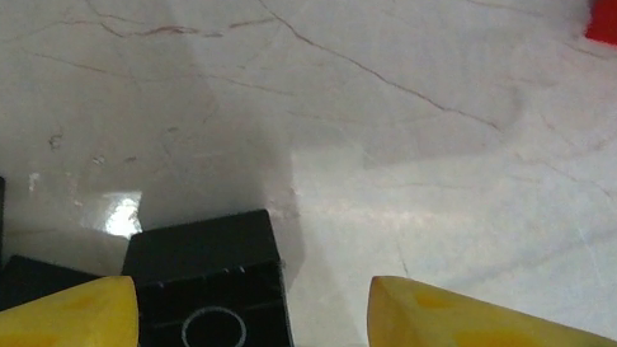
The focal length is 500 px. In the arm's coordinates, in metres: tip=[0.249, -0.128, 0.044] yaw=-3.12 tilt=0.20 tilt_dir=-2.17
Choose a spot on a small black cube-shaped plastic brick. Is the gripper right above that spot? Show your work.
Small black cube-shaped plastic brick: pixel (213, 305)
Going straight down, the gripper lands at: (247, 278)
Offset right in the picture ≈ -0.007 m
Offset up in the picture ≈ -0.005 m
Picture right, in the arm's axes = (cos(yaw), sin(yaw)) = (cos(-3.12), sin(-3.12)) = (-1.000, -0.022)
Picture up, in the arm's axes = (-sin(yaw), cos(yaw)) = (0.022, -1.000)
Move = offset right * picture right + offset up * picture up = -0.007 * (-1.000, -0.022) + (-0.005) * (0.022, -1.000) = (0.007, 0.005) m
New position = tip + move = (0.249, -0.128) + (0.007, 0.005) = (0.256, -0.123) m
Length of the move = sqrt(0.007^2 + 0.005^2) = 0.009 m
Lined up (within 0.02 m)? 0.009 < 0.02, so yes
